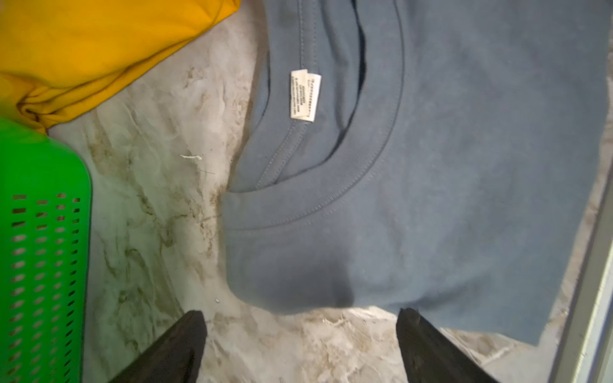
In this image, the depth of the spot at pixel <462, 66> is roughly 121 millimeters.
In the real scene, the spot at pixel <462, 66> and the spot at pixel <537, 133> are separated by 55 millimeters, point to point.
In camera coordinates, the spot at pixel <179, 171> has a depth of 168 millimeters.
Relative to the camera, the spot at pixel <537, 133> sits at a depth of 120 millimeters.
When the spot at pixel <63, 19> and the spot at pixel <428, 138> are compared by camera distance, the farther is the spot at pixel <63, 19>.
